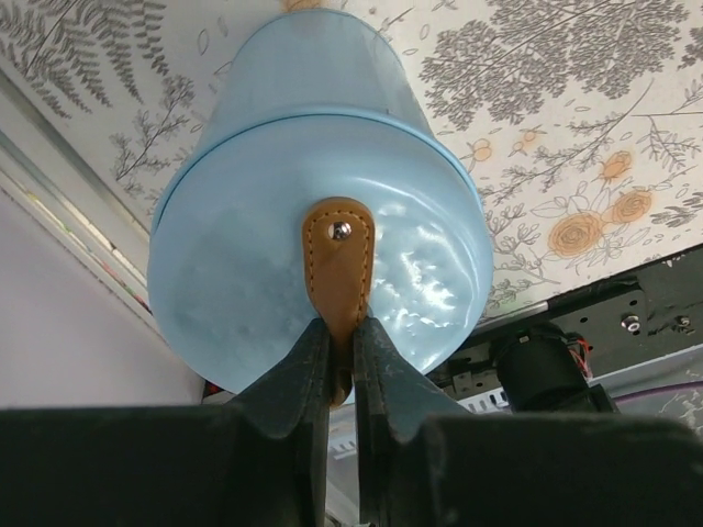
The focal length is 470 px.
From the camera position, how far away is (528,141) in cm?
29.4

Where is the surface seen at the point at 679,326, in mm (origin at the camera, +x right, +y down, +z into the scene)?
(283, 55, 401)

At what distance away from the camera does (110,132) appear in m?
0.277

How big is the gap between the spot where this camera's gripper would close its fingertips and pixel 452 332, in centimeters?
3.3

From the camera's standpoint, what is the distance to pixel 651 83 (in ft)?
0.904

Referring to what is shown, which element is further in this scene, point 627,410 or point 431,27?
point 627,410

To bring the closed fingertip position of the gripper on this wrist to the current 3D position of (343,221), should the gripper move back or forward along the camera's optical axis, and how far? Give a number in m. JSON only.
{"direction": "back", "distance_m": 0.030}

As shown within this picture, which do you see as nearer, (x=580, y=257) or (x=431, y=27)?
(x=431, y=27)

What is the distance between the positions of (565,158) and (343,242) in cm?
23.8

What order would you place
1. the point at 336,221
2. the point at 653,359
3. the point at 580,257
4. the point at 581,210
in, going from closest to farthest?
1. the point at 336,221
2. the point at 581,210
3. the point at 580,257
4. the point at 653,359

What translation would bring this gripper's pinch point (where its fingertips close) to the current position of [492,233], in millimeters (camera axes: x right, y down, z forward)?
(102, -42, 188)

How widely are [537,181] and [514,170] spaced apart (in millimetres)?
20

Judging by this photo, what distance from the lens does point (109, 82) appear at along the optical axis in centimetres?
25.9

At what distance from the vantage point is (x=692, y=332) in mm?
409

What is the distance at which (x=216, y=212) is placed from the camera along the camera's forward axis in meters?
0.123

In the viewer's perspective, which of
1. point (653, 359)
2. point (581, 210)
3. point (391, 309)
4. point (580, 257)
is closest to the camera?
point (391, 309)

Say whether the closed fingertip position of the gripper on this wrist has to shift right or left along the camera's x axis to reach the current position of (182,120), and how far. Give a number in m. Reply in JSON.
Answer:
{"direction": "left", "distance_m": 0.097}

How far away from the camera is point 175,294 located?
0.134 m

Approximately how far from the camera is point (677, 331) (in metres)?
0.406

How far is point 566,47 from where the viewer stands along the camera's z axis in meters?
0.261

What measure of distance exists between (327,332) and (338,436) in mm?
392

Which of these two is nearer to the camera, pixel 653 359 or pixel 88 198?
pixel 88 198

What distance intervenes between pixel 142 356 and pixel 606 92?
405 mm

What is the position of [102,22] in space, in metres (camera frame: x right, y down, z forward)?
(-0.127, -0.123, 0.241)

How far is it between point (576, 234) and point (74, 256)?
14.92 inches

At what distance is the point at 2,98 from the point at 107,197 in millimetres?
75

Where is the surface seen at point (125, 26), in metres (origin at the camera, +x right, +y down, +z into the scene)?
(-0.116, -0.121, 0.243)
